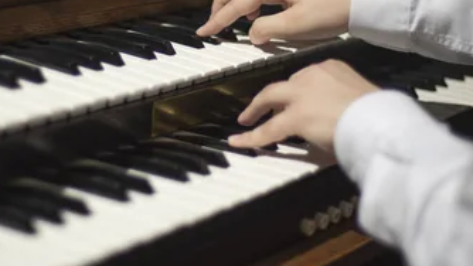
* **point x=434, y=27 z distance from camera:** 1136 mm
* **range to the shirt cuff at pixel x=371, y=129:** 895 mm
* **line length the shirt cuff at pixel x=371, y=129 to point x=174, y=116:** 194 mm
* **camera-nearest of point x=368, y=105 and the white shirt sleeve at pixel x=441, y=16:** point x=368, y=105
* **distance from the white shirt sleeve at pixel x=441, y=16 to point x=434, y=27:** 11 mm
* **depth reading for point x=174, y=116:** 1042 mm
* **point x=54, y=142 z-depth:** 950 mm
